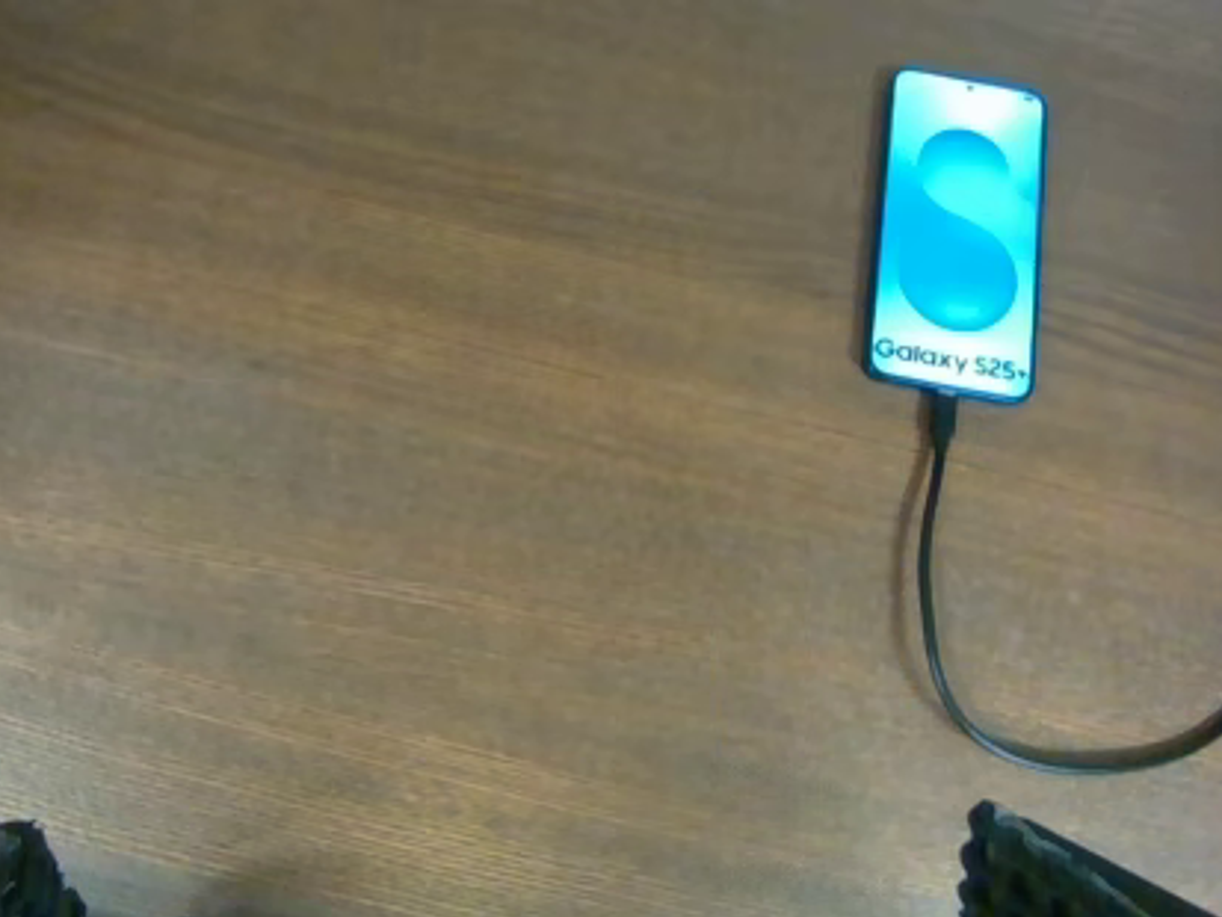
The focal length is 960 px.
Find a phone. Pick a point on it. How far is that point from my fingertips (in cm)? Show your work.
Where the fingertips would meet: pixel (513, 874), depth ~ 9.5 cm
Phone: pixel (966, 146), depth ~ 43.9 cm
Ahead = object depth - fingertip depth = 43.9 - 9.5 = 34.4 cm
Right of the fingertips ~ 20.5 cm
Down from the fingertips ~ -21.3 cm
Total distance = sqrt(ahead**2 + right**2 + down**2) = sqrt(34.4**2 + 20.5**2 + (-21.3)**2) = 45.4 cm
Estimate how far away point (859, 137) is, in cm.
44.4
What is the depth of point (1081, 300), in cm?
43.7
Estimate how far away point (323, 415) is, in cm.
39.3
